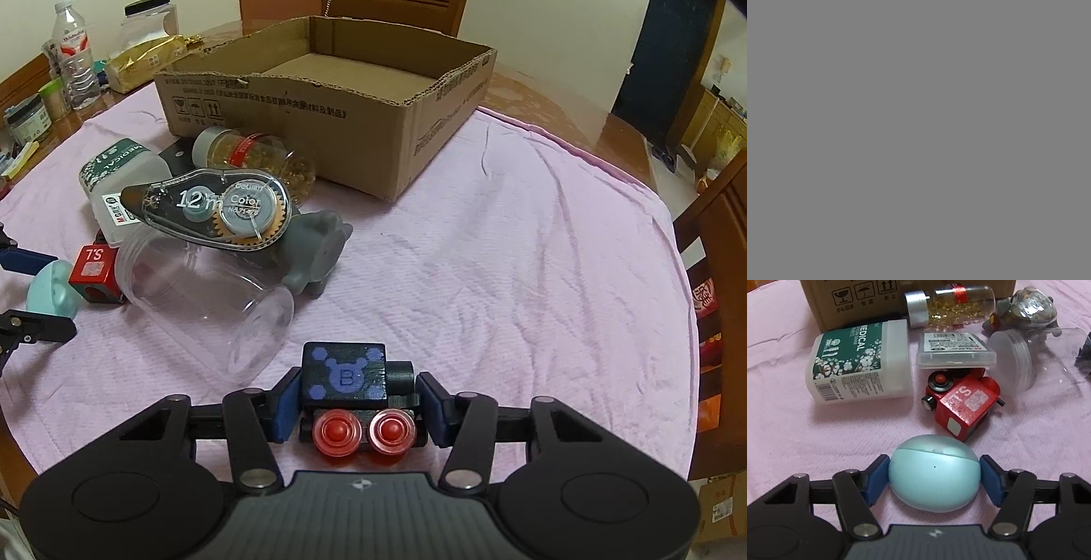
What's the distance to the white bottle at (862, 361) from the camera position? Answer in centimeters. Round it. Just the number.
16
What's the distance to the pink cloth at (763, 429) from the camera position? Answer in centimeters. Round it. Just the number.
19
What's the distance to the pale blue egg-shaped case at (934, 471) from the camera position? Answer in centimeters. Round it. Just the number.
13
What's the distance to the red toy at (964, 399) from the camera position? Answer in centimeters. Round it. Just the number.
16
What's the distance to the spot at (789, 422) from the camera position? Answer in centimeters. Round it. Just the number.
19
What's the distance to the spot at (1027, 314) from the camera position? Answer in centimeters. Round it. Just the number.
15
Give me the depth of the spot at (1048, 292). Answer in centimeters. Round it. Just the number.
28
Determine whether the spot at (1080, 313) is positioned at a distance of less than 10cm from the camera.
no
